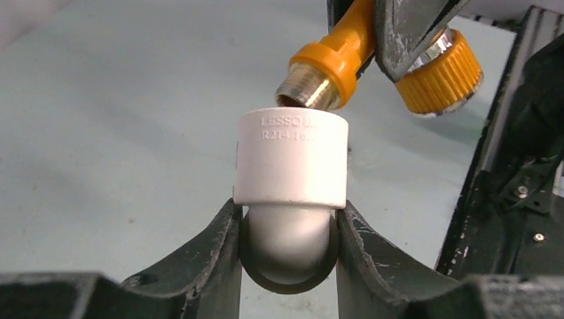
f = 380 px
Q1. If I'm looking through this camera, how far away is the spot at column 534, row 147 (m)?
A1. 0.430 m

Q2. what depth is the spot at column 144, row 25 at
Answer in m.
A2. 0.648 m

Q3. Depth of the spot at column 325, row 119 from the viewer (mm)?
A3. 116 mm

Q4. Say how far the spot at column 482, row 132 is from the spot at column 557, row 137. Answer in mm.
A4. 99 mm

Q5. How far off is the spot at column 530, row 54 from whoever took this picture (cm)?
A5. 57.8 cm

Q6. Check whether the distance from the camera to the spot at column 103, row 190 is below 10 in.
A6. No

